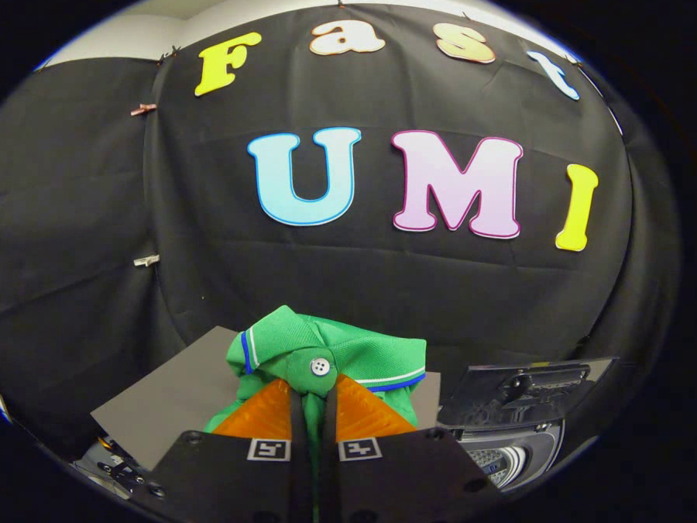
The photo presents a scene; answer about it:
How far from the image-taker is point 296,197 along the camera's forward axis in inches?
28.69

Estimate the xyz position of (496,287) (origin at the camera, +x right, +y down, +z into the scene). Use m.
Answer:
(0.470, 0.087, 0.699)

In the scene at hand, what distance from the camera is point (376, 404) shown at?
0.100 meters

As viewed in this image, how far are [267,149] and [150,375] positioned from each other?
2.415ft

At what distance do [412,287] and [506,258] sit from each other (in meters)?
0.318

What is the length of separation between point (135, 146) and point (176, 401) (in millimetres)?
1049

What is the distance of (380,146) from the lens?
0.642 meters

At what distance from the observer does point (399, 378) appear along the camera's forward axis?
0.442ft

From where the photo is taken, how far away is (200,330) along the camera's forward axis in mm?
988

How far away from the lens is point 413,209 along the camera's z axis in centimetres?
68.6

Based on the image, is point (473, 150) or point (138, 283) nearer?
point (473, 150)

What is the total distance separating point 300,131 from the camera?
0.654 metres

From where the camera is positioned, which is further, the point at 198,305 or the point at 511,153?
the point at 198,305

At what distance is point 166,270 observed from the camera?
0.862 metres

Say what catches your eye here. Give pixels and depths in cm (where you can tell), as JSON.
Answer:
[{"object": "green shirt", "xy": [349, 349], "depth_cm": 13.9}, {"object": "white button", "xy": [320, 366], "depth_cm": 12.4}, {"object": "washing machine", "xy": [512, 435]}, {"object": "flat grey board", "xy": [163, 407], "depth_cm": 20.4}]

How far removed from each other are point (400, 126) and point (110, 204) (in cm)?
103.1

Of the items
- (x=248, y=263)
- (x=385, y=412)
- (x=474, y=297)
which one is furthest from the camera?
(x=248, y=263)

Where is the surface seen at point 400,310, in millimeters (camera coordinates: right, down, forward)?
(170, 177, 789)
